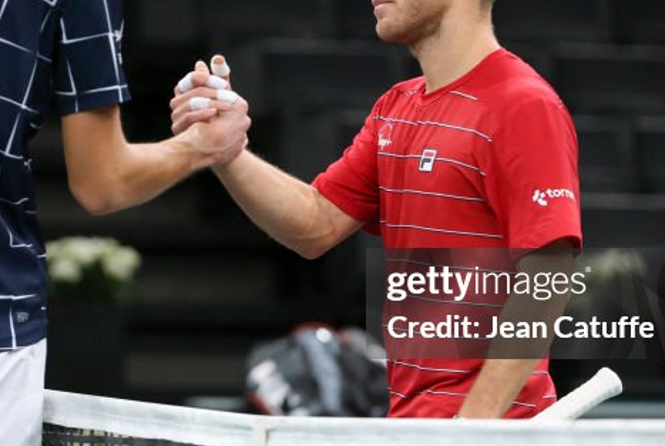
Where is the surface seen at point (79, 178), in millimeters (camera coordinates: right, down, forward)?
(-338, -59, 5223)

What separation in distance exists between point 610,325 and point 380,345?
41.5 inches

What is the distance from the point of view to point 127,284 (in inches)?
524

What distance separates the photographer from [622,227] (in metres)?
14.7

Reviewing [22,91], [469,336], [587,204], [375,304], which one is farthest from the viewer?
[587,204]

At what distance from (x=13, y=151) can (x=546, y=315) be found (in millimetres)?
1007

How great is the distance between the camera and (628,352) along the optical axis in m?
13.0

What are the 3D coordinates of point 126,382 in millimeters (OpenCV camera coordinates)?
(-751, 580, 14250)

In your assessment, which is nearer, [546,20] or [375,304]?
[375,304]

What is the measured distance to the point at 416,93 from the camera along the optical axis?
256 inches

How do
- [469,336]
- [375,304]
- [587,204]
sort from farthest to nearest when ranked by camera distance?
[587,204] > [375,304] > [469,336]

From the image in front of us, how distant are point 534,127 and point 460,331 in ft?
1.34

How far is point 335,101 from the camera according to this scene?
15570 mm

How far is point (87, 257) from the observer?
1313 cm

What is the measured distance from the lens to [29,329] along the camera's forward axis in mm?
5233

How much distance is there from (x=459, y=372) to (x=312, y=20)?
1038 cm

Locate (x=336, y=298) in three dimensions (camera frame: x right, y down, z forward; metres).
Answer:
(0.02, 0.30, 15.38)

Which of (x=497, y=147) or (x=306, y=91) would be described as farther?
(x=306, y=91)

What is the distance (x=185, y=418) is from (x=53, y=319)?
24.2 ft

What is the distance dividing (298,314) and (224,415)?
1042 centimetres

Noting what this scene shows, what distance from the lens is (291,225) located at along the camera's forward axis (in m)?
6.76

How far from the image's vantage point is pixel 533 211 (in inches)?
229

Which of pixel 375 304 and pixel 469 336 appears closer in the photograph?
pixel 469 336
